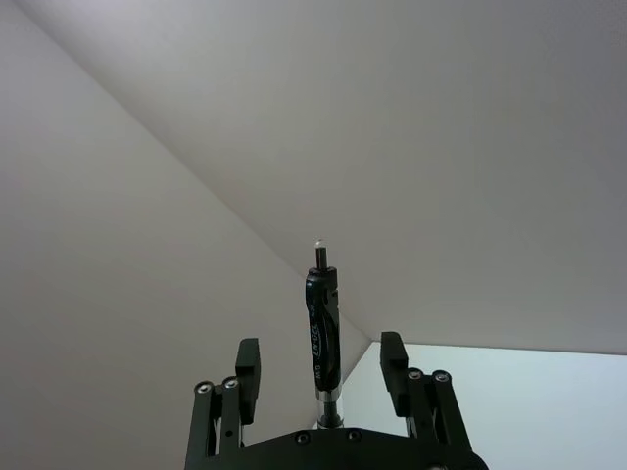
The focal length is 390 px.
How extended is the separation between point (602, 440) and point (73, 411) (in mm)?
860

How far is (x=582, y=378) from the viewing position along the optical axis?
0.42 m

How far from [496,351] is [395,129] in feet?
1.23

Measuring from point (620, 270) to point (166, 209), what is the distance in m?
0.85

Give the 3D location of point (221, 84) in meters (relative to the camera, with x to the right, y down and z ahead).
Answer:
(-0.123, -0.209, 0.533)

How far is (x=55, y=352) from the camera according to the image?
2.510 ft

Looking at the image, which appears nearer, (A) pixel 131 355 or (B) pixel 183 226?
(A) pixel 131 355

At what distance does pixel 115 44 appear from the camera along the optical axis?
0.67 meters

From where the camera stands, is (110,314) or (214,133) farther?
(110,314)

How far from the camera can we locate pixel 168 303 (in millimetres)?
873

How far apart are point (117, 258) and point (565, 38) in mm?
865

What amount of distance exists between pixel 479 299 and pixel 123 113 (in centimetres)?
86.4

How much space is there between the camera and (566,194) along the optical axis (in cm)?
30.8

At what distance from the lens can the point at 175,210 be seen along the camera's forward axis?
36.33 inches

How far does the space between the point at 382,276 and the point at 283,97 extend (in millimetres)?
346

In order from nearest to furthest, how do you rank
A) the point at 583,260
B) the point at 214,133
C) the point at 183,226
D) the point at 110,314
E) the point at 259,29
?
1. the point at 583,260
2. the point at 259,29
3. the point at 214,133
4. the point at 110,314
5. the point at 183,226

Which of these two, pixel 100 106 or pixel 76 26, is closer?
pixel 76 26

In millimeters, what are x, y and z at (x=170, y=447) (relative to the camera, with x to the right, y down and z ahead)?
(-298, 455, 818)

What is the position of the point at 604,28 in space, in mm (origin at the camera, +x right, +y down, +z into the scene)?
(164, -115, 213)

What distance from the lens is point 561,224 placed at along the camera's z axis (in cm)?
33.3

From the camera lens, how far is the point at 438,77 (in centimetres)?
30.6

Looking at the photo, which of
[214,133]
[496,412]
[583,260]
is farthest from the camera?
[214,133]

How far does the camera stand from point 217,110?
60.1 cm
